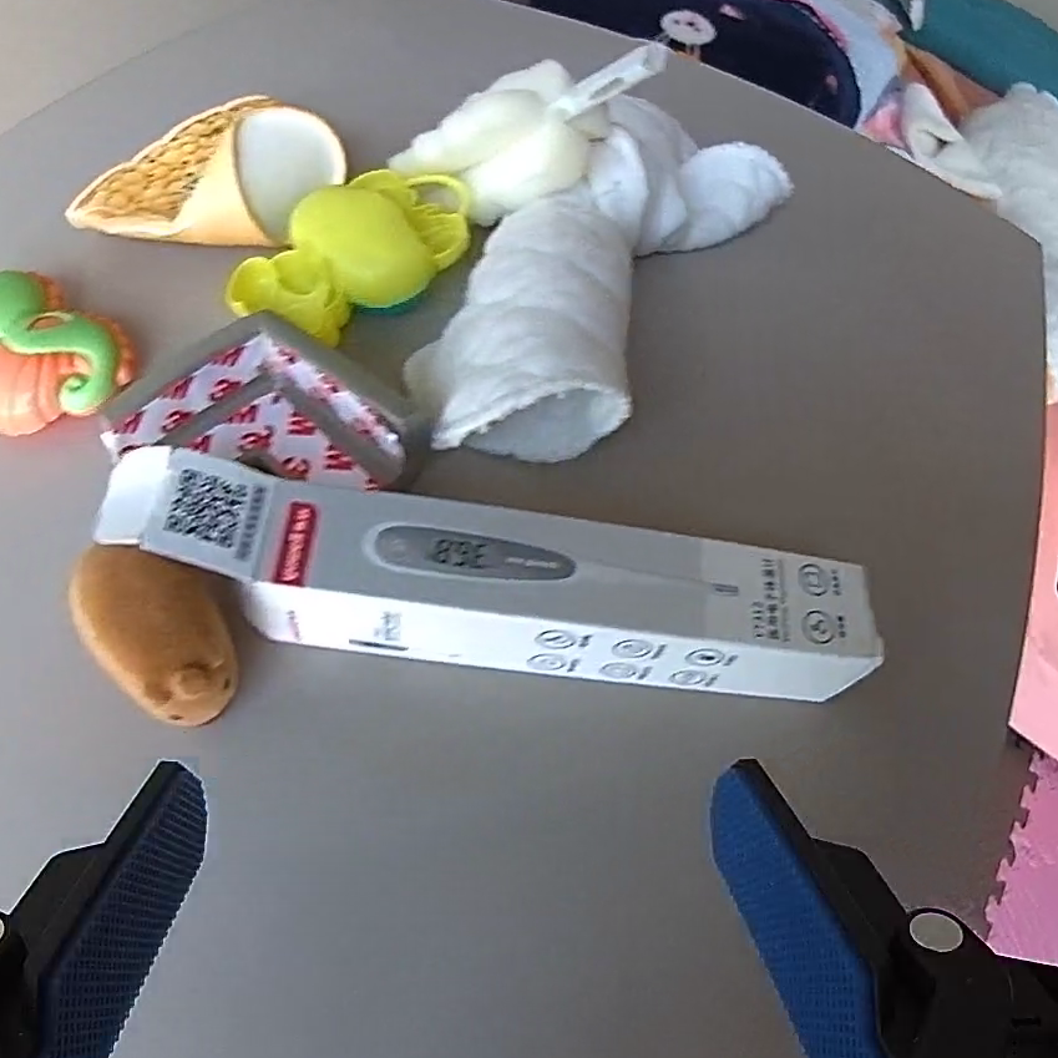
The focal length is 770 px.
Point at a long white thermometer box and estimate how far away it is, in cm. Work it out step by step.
Pixel: (379, 572)
Edge pixels: (475, 666), (502, 509)
Apparent size = sqrt((502 - 475)**2 + (666 - 509)**2) = 159 px
Physical size ~ 3.6 cm
Depth = focal length * physical size / apparent size = 770 * 3.6 / 159 = 17.4 cm
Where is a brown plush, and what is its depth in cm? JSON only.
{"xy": [150, 623], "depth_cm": 14.5}
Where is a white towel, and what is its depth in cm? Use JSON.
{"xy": [524, 375], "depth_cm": 16.7}
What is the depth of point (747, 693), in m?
0.18
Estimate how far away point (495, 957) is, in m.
0.15
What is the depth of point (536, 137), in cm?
19.9
